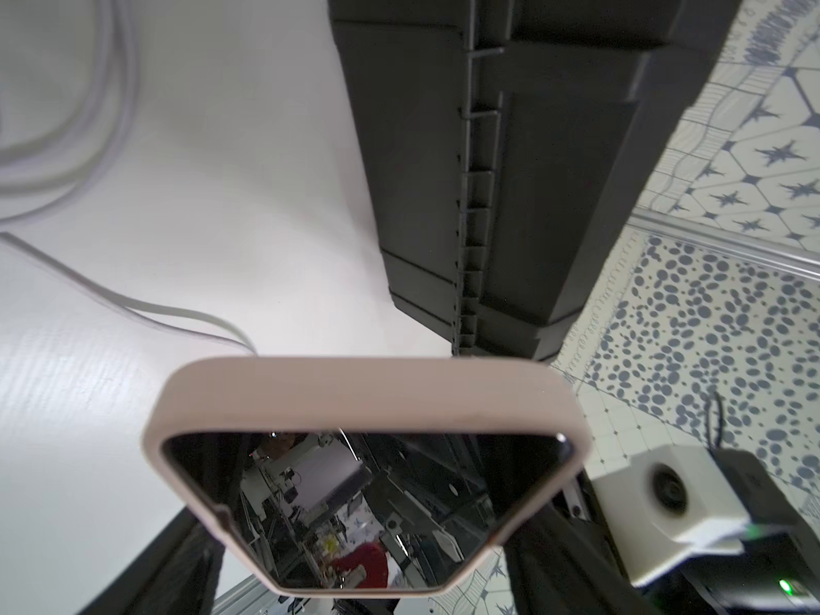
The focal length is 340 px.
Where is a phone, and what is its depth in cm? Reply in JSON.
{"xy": [362, 472], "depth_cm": 7.7}
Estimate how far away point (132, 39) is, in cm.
13.2
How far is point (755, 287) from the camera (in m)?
0.611
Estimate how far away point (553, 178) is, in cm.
17.4
